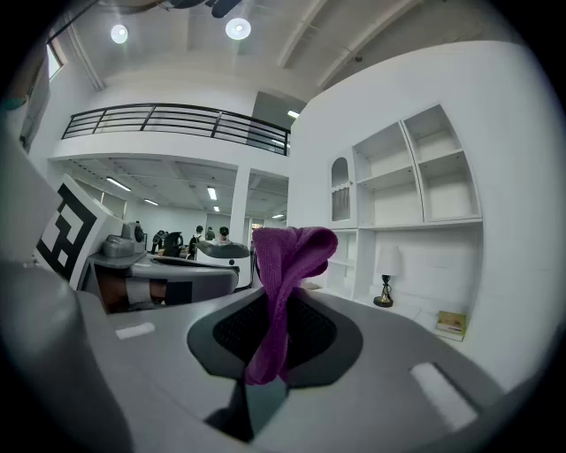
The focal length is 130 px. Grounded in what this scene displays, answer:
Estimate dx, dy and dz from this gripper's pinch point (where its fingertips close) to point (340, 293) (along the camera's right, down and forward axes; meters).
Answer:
(0.463, 0.490, 0.797)

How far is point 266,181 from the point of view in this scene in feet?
10.71

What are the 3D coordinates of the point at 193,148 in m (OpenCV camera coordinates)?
(-1.491, -1.255, 1.863)

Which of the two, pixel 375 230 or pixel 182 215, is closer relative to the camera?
pixel 375 230

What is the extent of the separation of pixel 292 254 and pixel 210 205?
5254 millimetres

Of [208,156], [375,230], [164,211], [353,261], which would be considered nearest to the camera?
[375,230]

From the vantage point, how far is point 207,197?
14.258ft

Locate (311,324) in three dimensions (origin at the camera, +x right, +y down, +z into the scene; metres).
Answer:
(0.019, 0.064, 0.071)

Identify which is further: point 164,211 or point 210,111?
point 164,211

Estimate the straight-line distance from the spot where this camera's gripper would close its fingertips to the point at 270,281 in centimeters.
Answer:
2.0

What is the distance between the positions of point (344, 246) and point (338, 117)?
1.56 metres

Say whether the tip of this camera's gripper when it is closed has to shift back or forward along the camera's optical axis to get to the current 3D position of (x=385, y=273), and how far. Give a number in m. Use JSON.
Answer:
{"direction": "forward", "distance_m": 0.535}

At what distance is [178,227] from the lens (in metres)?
4.57

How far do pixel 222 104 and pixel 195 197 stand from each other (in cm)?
318.3

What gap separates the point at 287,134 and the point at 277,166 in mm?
1119

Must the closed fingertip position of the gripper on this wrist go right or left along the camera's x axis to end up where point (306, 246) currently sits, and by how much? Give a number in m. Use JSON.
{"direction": "right", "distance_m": 0.027}

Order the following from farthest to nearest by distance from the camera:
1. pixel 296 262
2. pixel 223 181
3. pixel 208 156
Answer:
pixel 223 181, pixel 208 156, pixel 296 262

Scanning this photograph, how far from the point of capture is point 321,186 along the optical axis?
5.263 ft

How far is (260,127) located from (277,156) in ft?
2.86

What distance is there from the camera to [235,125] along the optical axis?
7.900 ft

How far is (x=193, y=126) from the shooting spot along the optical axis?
6.611 ft

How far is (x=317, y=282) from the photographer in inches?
58.01

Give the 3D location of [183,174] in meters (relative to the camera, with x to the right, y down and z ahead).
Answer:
(-2.557, -1.242, 2.947)

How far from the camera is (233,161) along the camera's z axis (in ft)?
6.99

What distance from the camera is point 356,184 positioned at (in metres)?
0.85

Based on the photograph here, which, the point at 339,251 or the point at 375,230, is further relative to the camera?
the point at 339,251

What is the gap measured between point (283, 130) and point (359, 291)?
3344 millimetres
